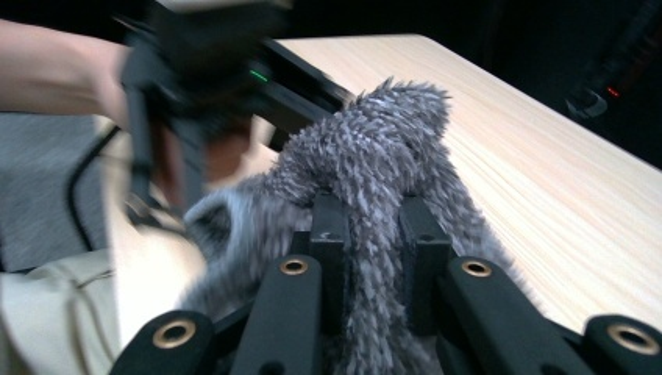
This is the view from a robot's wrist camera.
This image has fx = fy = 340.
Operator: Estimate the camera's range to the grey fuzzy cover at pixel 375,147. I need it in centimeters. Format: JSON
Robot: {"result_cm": 9.0}
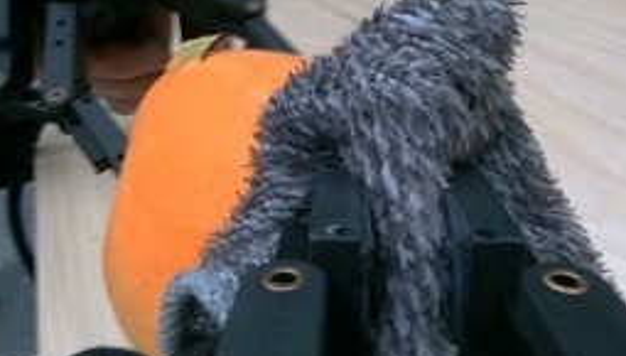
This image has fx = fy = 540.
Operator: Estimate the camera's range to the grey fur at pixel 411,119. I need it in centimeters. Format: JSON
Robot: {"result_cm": 8.5}
